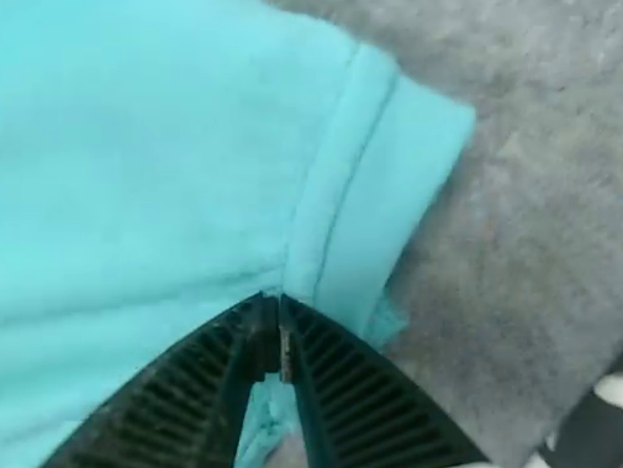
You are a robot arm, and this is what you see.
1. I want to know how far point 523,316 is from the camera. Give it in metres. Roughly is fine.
0.13 m.
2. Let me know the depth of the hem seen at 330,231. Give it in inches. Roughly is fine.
5 in.
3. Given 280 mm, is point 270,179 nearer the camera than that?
Yes.
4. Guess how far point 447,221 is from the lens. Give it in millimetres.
125 mm.
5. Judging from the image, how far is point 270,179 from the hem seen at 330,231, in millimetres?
17 mm.
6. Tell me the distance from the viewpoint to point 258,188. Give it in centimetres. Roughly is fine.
12 cm.
